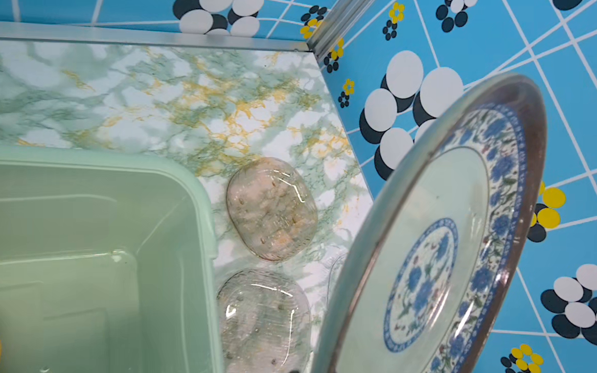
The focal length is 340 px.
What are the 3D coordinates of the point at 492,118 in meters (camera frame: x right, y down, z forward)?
(0.070, -0.023, 0.122)

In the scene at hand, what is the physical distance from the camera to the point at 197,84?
1.790 feet

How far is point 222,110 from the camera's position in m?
0.557

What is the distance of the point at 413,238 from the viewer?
0.127m

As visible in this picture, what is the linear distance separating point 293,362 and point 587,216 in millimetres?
438

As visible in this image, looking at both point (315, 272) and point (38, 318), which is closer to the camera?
point (38, 318)

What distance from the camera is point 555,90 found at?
0.460 metres

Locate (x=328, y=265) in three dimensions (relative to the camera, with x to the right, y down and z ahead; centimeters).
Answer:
(5.2, 12.2, 56.5)

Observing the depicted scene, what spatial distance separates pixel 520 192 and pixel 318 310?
41.0 centimetres

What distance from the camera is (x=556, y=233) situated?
48.2cm

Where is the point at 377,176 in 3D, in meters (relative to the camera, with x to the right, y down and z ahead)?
(0.164, -0.020, 0.702)

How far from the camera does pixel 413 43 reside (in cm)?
60.4

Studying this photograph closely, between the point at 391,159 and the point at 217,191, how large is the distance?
0.349 m

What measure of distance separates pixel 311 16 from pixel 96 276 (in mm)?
576

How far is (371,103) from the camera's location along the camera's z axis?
0.688 meters

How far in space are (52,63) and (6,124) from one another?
9.6 centimetres

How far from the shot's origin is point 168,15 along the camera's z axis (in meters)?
0.554

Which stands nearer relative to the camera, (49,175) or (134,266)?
(49,175)

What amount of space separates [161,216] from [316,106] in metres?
0.449

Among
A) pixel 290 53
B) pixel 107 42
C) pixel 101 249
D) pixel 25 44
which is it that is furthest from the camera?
pixel 290 53

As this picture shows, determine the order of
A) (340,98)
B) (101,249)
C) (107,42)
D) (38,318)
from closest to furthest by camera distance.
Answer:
(38,318)
(101,249)
(107,42)
(340,98)

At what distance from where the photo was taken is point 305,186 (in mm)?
597
